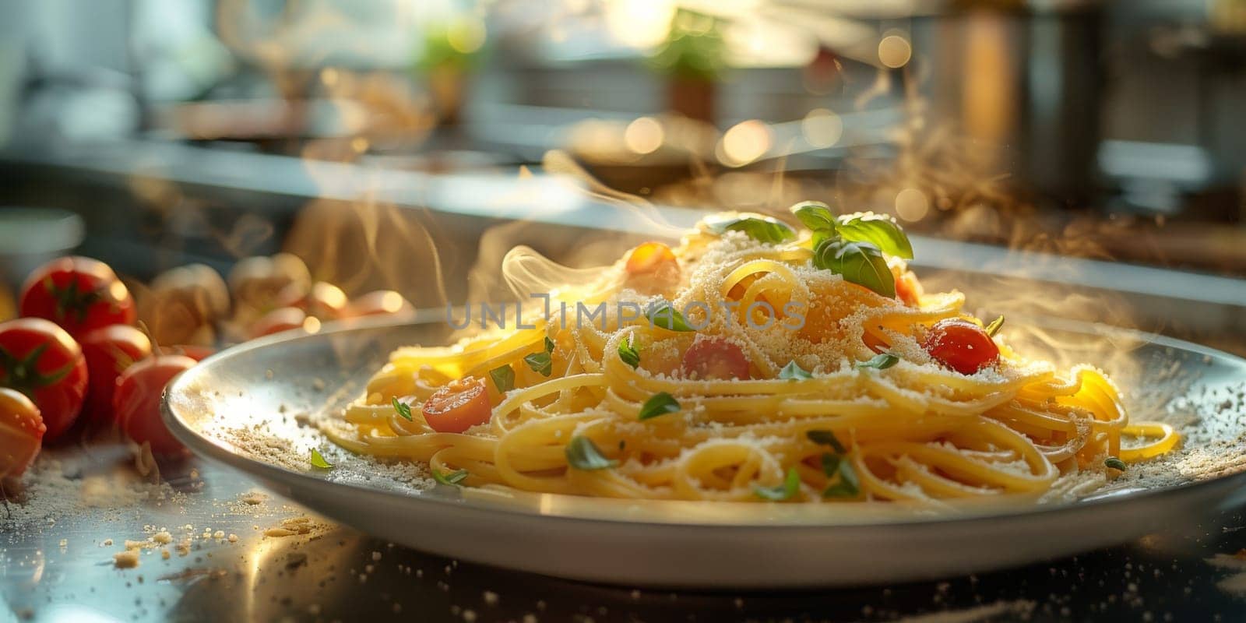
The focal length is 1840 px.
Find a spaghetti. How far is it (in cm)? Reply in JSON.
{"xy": [751, 383], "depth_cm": 42.6}
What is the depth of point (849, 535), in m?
0.345
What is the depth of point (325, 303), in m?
0.611
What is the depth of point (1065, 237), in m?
0.739
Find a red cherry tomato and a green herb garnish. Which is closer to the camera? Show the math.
Red cherry tomato: at (78, 296), depth ≈ 54.9 cm
Green herb garnish: at (755, 228), depth ≈ 48.1 cm
Comparison: 48.1 < 54.9
Closer: green herb garnish
